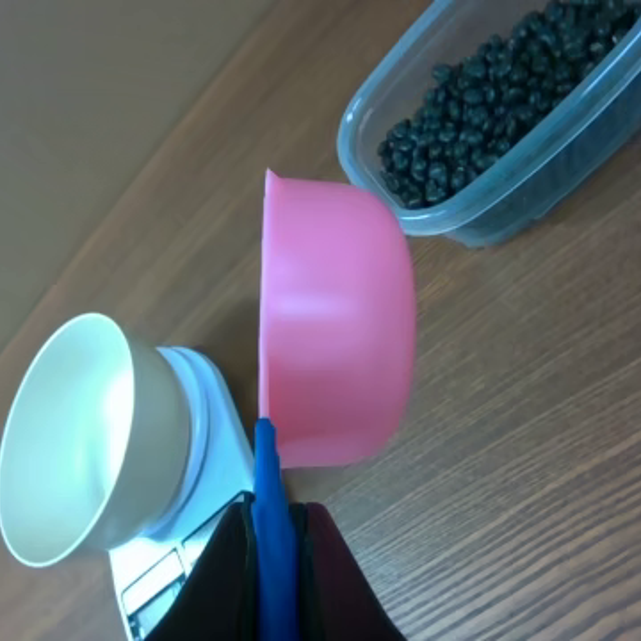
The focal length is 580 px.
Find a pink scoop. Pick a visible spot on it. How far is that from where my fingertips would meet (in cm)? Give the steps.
Where the fingertips would meet: pixel (277, 531), depth ≈ 9.5 cm
Pink scoop: pixel (339, 285), depth ≈ 12.3 cm
Forward = object depth − fingertip depth = 12.3 − 9.5 = 2.8 cm
Right of the fingertips ≈ 1.3 cm
Down from the fingertips ≈ -4.2 cm
Straight-line distance = √(forward² + right² + down²) = √(2.8² + 1.3² + (-4.2)²) = 5.2 cm
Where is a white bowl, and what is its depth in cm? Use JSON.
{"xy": [97, 430], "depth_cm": 45.1}
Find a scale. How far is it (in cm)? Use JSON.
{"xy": [155, 558], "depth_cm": 39.9}
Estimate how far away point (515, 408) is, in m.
0.291
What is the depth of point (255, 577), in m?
0.075
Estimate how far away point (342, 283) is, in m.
0.124
